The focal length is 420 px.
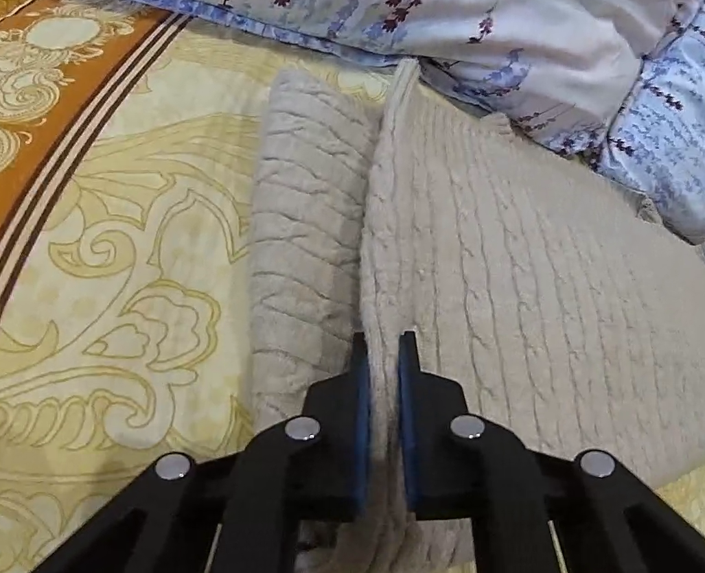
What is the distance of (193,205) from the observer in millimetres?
150

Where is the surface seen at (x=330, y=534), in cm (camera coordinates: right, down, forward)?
(-0.7, 6.4, 9.6)

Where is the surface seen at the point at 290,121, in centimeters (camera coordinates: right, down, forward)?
(-2.6, -6.6, 16.1)

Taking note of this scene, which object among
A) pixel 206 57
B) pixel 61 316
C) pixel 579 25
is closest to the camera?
pixel 61 316

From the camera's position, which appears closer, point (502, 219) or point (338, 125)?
point (338, 125)

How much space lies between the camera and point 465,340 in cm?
14.7

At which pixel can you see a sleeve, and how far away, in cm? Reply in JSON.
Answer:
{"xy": [305, 221], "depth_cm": 14.6}

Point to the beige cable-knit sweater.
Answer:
(559, 290)

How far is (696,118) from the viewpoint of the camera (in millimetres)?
269

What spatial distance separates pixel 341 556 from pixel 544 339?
118 mm

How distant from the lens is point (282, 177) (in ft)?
0.497

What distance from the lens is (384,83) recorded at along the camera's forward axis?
0.237 m

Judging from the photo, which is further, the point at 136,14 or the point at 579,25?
the point at 579,25

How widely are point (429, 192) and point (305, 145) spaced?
0.062 meters

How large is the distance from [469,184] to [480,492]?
168 mm

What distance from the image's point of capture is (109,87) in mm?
156

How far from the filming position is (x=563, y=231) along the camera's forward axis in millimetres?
221

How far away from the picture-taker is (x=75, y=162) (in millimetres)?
134

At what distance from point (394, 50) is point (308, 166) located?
128 millimetres
